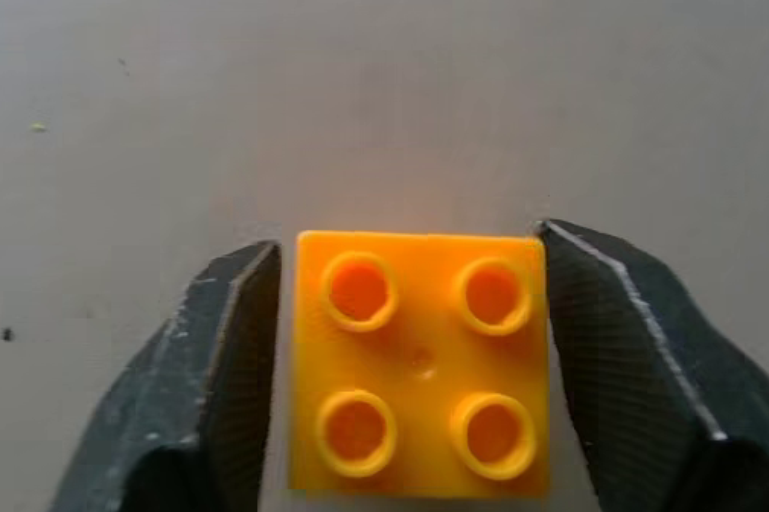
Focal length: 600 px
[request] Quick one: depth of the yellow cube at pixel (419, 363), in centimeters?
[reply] 8.5 centimeters
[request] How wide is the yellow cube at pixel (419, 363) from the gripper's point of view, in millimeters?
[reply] 36 millimeters
